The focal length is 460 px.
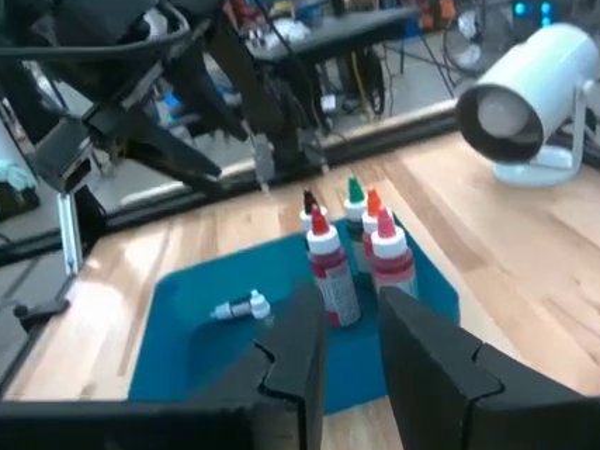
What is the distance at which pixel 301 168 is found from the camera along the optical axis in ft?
2.598

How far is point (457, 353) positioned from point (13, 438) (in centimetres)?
5.8

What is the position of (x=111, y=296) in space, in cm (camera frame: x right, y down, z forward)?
(-25.3, 9.5, 61.5)

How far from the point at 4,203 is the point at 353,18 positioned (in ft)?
11.818

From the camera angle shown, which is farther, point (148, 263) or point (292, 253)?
point (148, 263)

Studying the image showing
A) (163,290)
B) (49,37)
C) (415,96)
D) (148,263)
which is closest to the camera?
(49,37)

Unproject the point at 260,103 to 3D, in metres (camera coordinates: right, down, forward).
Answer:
(-0.060, -0.187, 0.702)

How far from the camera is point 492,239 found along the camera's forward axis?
490 mm

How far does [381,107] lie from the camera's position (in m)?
2.069

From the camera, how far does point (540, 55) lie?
509 millimetres

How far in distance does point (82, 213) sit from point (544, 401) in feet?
2.714

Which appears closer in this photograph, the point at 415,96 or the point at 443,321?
the point at 443,321

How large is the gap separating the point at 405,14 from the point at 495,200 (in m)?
0.974

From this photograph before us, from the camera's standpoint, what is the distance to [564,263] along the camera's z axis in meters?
0.426

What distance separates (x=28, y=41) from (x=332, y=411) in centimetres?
33.1

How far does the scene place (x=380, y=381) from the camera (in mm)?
342

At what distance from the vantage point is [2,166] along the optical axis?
3.792m

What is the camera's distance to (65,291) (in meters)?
0.666

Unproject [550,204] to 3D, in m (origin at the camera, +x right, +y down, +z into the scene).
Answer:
(0.288, -0.023, 0.518)

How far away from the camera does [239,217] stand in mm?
727

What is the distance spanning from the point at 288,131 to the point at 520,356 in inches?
20.78

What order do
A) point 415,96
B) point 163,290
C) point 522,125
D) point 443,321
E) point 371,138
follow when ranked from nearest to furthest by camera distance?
point 443,321 < point 163,290 < point 522,125 < point 371,138 < point 415,96
